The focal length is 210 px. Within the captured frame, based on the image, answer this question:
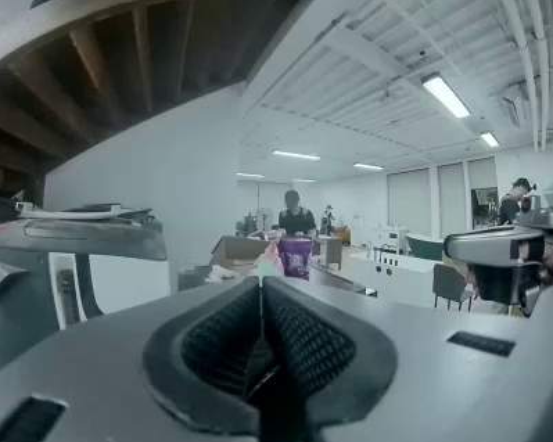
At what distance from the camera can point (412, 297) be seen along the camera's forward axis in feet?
8.690

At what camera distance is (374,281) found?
321.0 cm

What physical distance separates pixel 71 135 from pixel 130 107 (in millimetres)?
524

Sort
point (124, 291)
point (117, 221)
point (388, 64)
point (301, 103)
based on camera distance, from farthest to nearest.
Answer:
point (301, 103), point (388, 64), point (117, 221), point (124, 291)

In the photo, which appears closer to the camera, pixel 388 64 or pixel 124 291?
pixel 124 291

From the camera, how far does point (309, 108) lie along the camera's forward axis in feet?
8.855

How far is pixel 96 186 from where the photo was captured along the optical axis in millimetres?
1339

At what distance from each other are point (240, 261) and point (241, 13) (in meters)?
1.694

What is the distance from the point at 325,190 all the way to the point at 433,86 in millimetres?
4814

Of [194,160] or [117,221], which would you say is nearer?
[117,221]

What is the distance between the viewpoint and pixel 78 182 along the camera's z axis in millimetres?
1256

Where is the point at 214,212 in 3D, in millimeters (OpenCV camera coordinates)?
(-583, -67, 1913)

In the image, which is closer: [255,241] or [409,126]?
[255,241]

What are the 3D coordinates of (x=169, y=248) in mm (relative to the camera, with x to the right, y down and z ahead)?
(-924, 271, 1724)

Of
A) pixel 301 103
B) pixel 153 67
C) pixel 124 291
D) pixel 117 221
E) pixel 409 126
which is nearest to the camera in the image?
pixel 124 291

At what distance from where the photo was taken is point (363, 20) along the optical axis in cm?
110.0

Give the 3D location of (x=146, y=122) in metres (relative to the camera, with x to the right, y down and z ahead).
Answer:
(-1.123, -0.807, 1.452)

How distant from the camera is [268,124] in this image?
3.210 metres

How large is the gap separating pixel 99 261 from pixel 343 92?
276.4 centimetres

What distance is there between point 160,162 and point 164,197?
0.997ft

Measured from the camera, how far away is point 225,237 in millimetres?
1484

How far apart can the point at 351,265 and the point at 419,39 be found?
3.378 metres

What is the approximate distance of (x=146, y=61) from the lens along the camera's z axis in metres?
0.850
